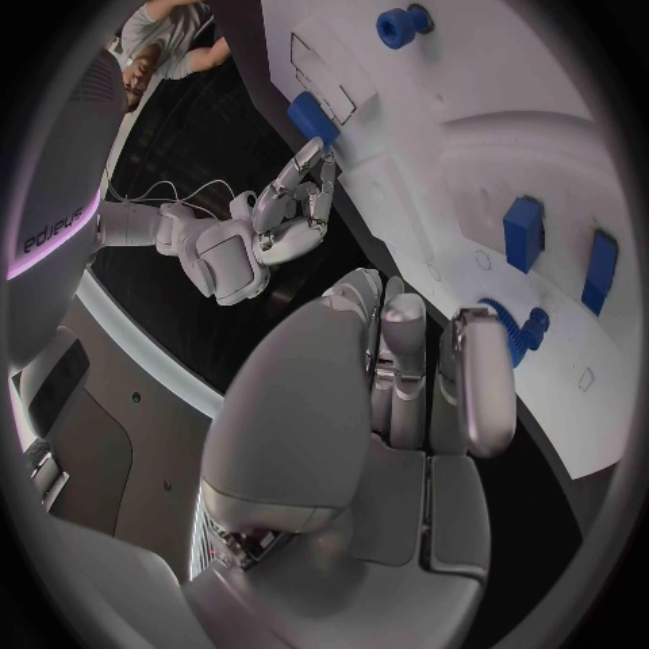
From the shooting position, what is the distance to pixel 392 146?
0.399 feet

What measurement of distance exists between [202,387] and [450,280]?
5.203 ft

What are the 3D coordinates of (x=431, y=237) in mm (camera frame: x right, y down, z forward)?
(109, -75, 166)

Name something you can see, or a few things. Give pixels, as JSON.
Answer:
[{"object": "ribbed blue peg", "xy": [525, 330]}]

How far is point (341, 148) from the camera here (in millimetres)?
200

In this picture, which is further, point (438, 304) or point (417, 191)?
point (438, 304)

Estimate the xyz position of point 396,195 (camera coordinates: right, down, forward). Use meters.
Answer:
(0.067, -0.102, 0.154)

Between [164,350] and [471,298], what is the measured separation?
173.4 centimetres

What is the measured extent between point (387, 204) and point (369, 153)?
5.0cm

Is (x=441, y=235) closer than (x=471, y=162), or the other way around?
(x=471, y=162)

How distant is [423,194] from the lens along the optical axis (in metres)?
0.132

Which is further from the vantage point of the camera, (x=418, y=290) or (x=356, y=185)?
(x=418, y=290)

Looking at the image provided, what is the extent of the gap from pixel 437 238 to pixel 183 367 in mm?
1643

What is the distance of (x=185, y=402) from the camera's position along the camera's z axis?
3.574 feet

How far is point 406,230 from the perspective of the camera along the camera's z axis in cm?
18.5

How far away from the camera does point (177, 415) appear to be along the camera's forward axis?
1012 millimetres

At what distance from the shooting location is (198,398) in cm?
116.1

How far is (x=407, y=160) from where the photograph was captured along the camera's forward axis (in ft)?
0.390
